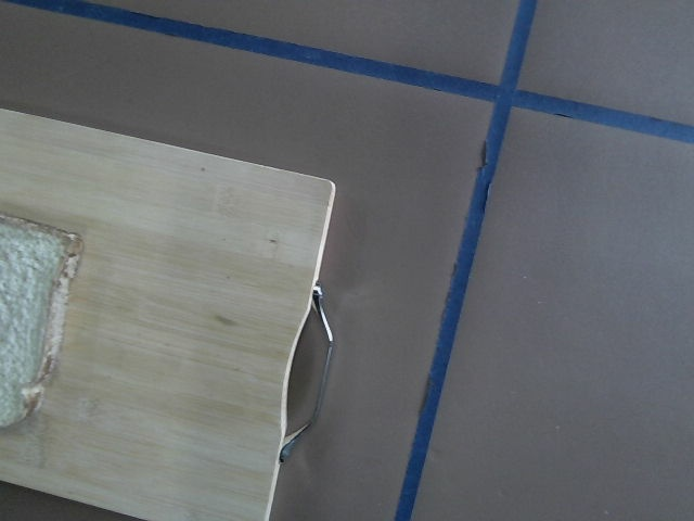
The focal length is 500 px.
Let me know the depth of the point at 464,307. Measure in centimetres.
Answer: 31.6 centimetres from the camera.
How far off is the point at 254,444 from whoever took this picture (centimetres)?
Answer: I'd say 32.1 centimetres.
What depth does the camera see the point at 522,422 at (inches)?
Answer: The depth is 12.5 inches.
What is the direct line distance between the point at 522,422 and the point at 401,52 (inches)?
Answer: approx 9.6 inches
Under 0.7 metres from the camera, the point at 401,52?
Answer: yep
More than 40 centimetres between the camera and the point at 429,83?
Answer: nope
